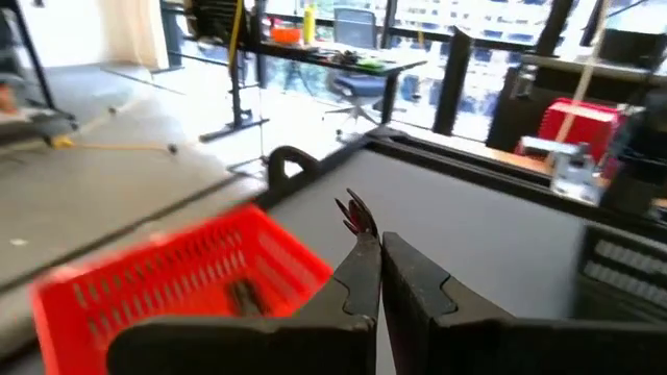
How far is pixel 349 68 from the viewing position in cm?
174.8

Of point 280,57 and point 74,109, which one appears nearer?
point 280,57

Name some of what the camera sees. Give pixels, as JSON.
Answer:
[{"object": "small dark-red trinket", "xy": [357, 216]}]

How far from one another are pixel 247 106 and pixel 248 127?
33.3 cm

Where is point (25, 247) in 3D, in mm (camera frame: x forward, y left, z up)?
(1483, 1382, -252)

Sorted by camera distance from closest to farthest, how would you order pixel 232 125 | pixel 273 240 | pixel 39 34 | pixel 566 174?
pixel 273 240 → pixel 566 174 → pixel 232 125 → pixel 39 34

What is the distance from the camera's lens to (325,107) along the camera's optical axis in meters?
3.35

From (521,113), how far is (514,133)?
158 mm

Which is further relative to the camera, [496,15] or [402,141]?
[496,15]

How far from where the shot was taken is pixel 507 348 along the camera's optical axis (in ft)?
0.12

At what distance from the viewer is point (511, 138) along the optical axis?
8.130 feet

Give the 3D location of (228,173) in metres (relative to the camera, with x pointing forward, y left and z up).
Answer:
(2.244, 0.717, 0.116)

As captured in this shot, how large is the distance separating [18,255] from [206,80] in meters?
2.96

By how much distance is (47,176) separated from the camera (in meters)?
2.02

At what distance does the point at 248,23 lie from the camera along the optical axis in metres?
1.99

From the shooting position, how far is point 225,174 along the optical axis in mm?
2227

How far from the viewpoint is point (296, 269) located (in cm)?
25.3

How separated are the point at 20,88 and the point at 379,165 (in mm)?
3596
